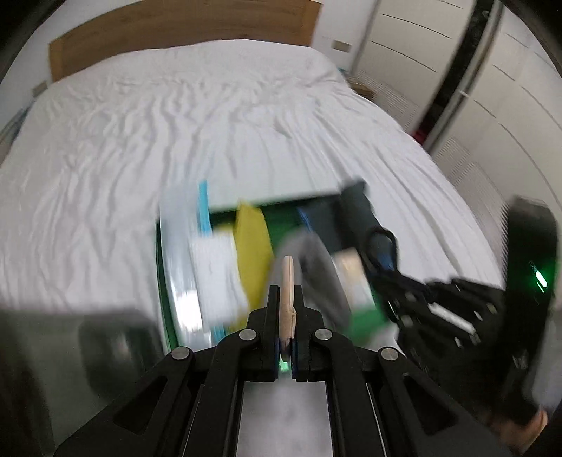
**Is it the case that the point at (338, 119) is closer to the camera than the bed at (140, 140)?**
nope

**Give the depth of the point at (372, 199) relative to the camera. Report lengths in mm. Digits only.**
338

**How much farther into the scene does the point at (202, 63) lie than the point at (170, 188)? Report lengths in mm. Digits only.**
338

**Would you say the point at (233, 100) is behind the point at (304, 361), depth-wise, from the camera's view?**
yep

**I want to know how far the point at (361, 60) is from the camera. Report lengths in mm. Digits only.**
1190

